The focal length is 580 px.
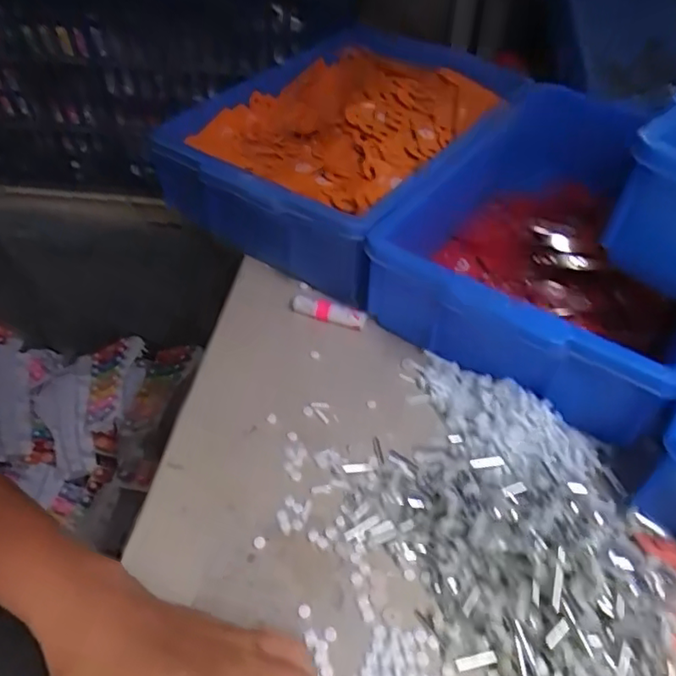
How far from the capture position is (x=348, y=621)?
34.8 cm

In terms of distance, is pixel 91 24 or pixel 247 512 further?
pixel 91 24

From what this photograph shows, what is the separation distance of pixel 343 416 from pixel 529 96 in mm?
490

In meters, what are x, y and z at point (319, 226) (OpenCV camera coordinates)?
(-0.015, -0.092, 0.475)

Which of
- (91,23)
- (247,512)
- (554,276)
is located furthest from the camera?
(91,23)

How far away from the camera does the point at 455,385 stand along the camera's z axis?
0.473 metres

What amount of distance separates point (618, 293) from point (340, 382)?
0.260m

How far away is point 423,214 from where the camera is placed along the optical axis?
0.507 meters

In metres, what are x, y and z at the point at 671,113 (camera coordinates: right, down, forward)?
(0.294, -0.199, 0.511)

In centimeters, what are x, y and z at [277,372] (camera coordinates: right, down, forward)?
(-5.0, 2.8, 47.8)

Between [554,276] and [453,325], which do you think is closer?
[453,325]

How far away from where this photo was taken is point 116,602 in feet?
1.017

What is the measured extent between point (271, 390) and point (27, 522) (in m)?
0.190

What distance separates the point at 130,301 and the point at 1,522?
0.930 m

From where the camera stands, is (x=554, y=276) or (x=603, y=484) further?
(x=554, y=276)

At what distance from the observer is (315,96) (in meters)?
0.730

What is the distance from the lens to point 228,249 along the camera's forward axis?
1113 mm

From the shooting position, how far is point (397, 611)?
0.351 meters

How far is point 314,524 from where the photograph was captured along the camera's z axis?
389 millimetres

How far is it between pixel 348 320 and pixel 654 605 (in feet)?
0.999

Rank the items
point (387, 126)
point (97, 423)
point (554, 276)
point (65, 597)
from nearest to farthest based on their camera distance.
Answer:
point (65, 597) < point (554, 276) < point (387, 126) < point (97, 423)

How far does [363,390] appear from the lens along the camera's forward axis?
473 millimetres

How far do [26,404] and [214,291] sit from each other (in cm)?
45.2
